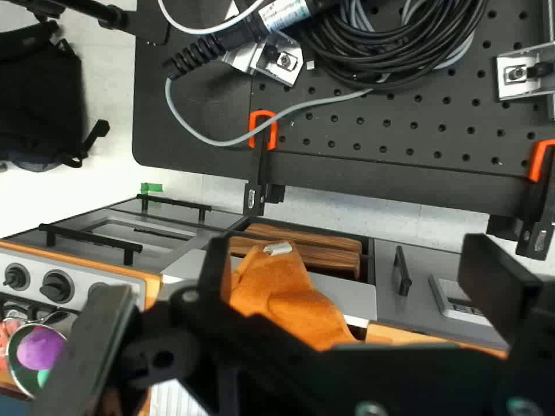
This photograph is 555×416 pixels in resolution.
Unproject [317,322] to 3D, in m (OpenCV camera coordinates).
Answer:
(0.063, 0.180, 0.664)

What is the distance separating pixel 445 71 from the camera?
1.342 feet

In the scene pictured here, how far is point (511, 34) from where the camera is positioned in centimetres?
38.6

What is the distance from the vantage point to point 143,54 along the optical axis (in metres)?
0.507

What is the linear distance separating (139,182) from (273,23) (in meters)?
1.112

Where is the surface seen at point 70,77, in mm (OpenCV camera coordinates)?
(-648, -408, 1336)

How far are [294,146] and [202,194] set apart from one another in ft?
3.053

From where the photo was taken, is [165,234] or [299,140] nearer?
[299,140]

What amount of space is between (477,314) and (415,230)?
506 mm

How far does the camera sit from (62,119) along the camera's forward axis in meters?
1.307

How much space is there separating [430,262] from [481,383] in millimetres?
1014

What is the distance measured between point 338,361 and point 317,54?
0.396 meters

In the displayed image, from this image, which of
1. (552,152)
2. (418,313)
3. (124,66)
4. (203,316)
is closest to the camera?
(203,316)

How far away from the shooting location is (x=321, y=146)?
1.500ft

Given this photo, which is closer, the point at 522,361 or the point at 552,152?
the point at 522,361

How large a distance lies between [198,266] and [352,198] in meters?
0.578

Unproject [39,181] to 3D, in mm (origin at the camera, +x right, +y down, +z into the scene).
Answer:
(-843, -95, 1509)

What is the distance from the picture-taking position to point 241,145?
49.1cm

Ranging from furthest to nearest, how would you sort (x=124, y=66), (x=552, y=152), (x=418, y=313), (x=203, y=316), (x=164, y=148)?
(x=124, y=66), (x=418, y=313), (x=164, y=148), (x=552, y=152), (x=203, y=316)

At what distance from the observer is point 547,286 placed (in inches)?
4.67

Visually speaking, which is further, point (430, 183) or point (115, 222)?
point (115, 222)

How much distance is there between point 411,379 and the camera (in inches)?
3.36

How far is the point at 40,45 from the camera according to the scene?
126.6 centimetres
